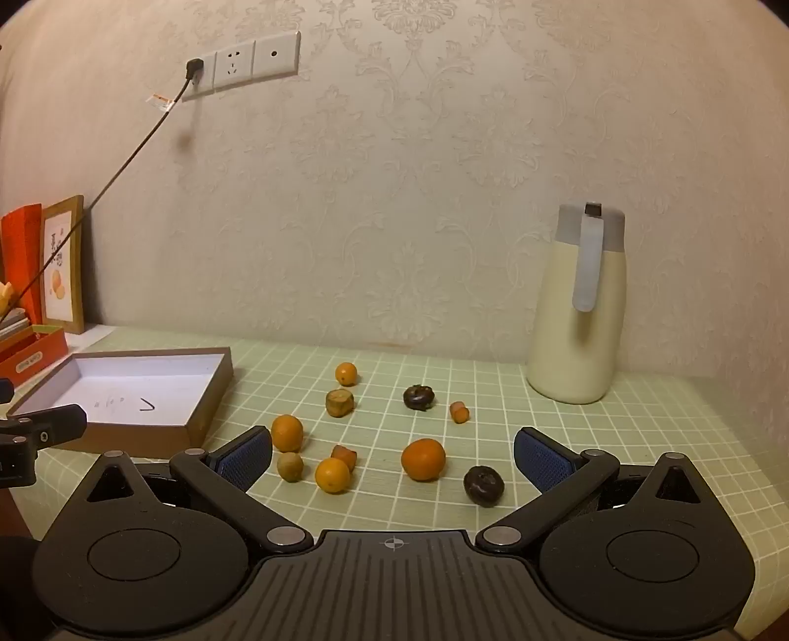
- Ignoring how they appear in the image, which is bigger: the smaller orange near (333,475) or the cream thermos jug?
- The cream thermos jug.
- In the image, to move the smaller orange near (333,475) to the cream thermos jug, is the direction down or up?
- Up.
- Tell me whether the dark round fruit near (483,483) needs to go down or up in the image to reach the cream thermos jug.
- Up.
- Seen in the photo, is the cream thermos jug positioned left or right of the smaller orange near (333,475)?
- Right.
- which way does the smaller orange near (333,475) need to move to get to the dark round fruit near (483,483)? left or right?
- Right.
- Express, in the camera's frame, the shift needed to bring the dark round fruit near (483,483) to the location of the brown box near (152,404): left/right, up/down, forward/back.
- 16.6in to the left, 1.5in up, 5.0in forward.
